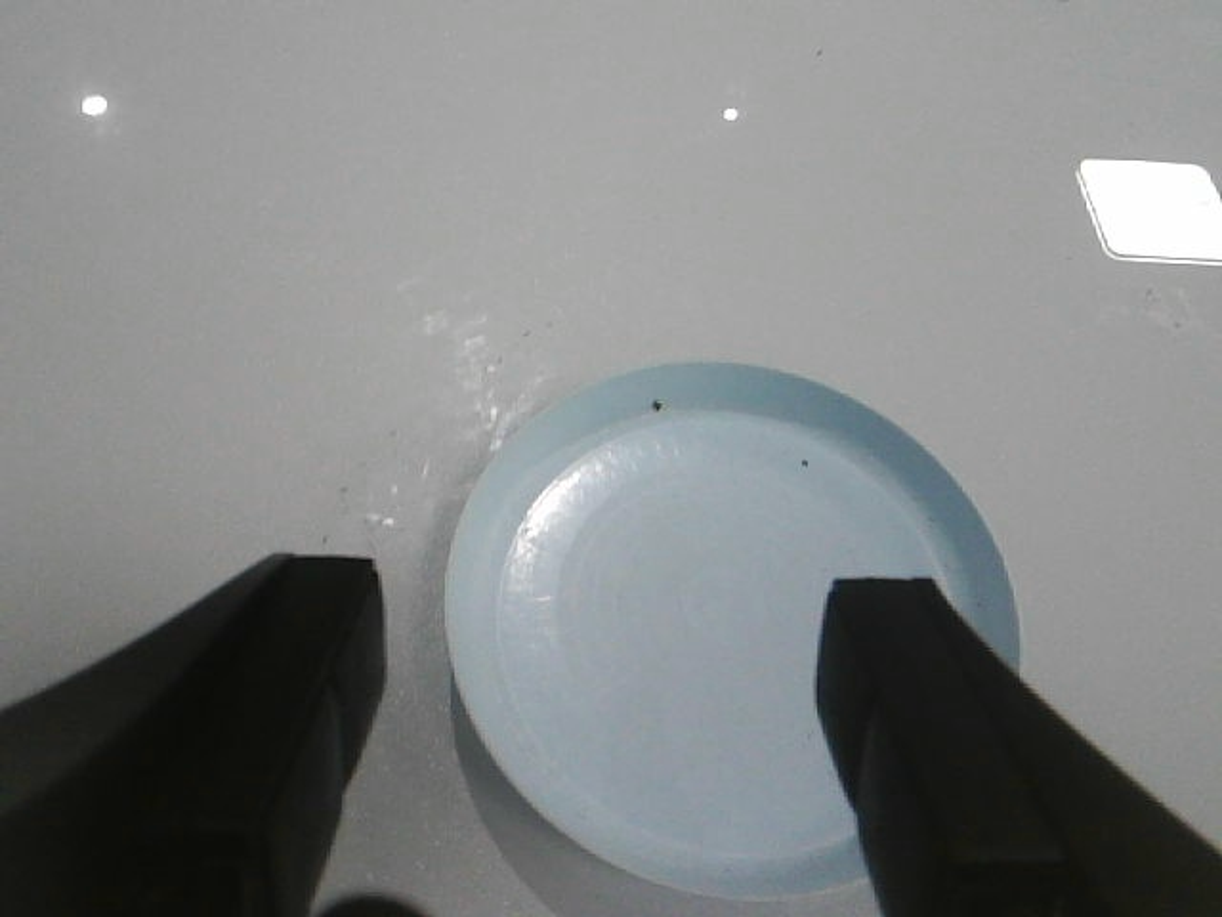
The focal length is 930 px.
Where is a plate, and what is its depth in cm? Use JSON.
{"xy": [652, 545], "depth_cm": 33.3}
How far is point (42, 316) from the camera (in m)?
0.38
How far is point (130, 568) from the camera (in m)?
0.32
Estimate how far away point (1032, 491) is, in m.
0.35
